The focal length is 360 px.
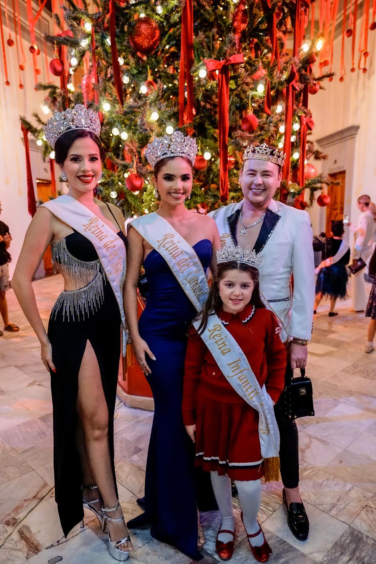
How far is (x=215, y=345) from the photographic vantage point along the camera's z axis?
1.21m

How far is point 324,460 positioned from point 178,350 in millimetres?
1222

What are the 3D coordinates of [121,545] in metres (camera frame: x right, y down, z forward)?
(-0.26, 1.03, 1.37)

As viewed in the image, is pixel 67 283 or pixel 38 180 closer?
pixel 67 283

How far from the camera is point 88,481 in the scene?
5.04 ft

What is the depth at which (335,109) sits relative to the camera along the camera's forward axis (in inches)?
295

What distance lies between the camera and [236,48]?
2274 millimetres

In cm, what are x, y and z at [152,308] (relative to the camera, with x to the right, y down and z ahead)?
(-13, 10, 135)

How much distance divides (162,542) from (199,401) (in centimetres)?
66

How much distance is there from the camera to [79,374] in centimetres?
129

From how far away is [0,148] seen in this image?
6.68 metres

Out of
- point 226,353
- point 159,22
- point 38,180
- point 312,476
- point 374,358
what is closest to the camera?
point 226,353

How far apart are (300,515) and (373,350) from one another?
2474 mm

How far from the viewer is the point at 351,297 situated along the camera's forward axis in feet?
18.9

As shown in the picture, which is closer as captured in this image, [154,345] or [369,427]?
[154,345]

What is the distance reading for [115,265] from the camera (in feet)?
4.30

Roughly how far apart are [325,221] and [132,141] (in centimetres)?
679

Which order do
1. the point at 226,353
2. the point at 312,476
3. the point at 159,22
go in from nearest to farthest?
1. the point at 226,353
2. the point at 312,476
3. the point at 159,22

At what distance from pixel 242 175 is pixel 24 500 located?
1781 mm

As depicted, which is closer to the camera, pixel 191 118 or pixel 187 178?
pixel 187 178

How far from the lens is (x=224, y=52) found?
227cm

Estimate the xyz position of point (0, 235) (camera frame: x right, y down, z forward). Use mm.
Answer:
(-2132, -528, 4086)

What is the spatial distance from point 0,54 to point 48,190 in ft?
9.09
